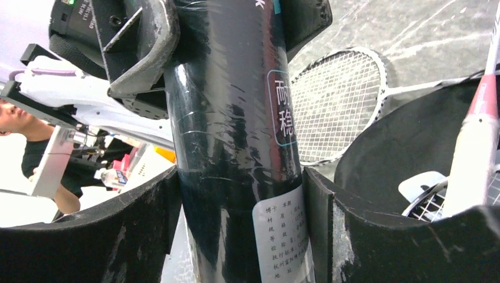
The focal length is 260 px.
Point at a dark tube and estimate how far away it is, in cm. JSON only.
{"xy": [228, 81], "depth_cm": 11.2}
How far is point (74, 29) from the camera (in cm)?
20.5
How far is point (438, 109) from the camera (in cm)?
26.8
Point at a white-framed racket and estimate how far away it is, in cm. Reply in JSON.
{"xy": [341, 89], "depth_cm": 40.3}
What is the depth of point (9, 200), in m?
2.58
